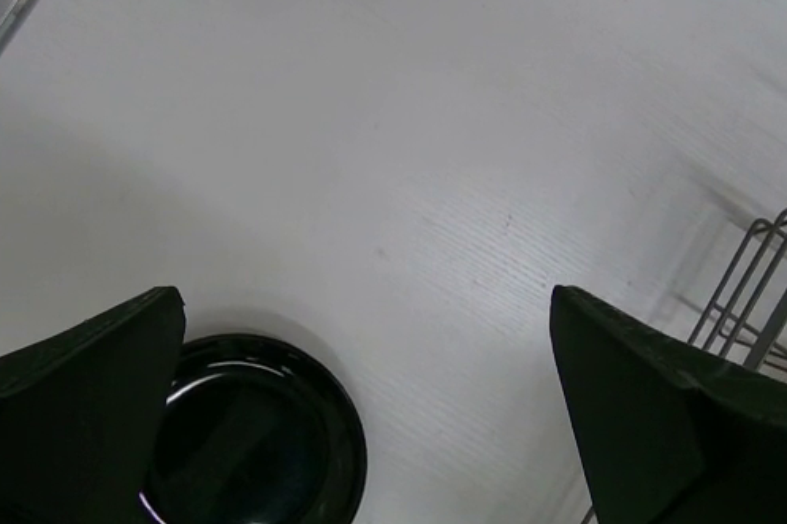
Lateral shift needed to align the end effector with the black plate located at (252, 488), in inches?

left 2.8 in

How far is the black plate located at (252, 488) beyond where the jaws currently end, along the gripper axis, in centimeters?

2.9 cm

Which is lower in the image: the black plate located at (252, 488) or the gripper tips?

the black plate located at (252, 488)

